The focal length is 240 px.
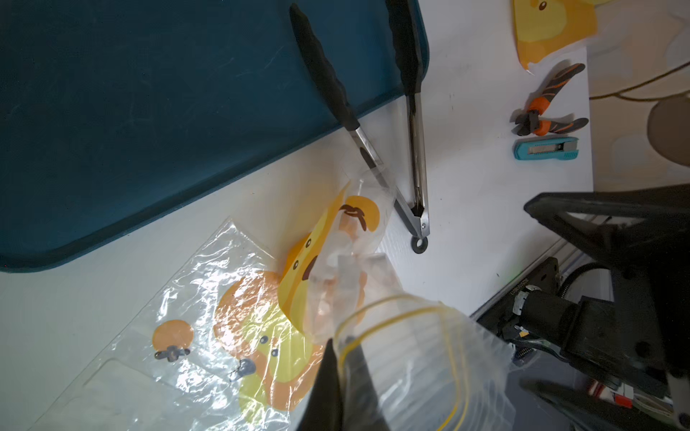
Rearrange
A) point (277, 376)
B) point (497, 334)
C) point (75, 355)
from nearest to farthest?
1. point (75, 355)
2. point (277, 376)
3. point (497, 334)

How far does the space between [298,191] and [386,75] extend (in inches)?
5.50

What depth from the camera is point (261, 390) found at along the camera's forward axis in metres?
0.23

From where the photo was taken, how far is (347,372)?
74 millimetres

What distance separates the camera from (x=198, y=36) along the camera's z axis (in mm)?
173

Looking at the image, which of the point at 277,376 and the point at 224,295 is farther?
the point at 277,376

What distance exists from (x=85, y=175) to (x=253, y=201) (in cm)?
10.6

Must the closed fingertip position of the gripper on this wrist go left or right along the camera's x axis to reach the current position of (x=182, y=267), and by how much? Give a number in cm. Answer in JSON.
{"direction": "left", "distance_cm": 12.9}

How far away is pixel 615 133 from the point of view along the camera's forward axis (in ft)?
1.43

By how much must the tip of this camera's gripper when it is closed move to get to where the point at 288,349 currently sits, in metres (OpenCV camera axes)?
(-0.055, 0.075, 0.143)

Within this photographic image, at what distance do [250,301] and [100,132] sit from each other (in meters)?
0.16

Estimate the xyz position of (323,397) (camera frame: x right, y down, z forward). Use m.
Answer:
(-0.005, 0.047, 0.066)

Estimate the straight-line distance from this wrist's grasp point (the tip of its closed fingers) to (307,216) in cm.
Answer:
14.6

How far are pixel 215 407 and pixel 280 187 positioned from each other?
0.643 feet

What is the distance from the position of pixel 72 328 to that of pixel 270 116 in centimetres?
20.3

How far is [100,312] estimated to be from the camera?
175 millimetres

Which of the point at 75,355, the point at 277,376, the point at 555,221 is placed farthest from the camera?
the point at 277,376

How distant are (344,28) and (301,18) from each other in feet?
0.15

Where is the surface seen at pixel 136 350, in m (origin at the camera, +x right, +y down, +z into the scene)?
(-0.162, 0.100, 0.187)

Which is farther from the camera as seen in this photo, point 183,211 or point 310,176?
point 310,176

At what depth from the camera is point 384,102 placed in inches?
9.33

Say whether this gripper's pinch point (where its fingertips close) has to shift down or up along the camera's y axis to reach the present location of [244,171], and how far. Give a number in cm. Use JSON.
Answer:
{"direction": "up", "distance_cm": 8.3}

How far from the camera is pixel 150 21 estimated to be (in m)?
0.16

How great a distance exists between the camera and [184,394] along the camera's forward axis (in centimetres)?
20.6

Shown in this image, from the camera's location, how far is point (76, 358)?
173mm

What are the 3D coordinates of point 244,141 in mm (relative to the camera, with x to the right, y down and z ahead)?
(-80, -55, 194)

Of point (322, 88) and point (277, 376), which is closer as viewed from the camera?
point (322, 88)
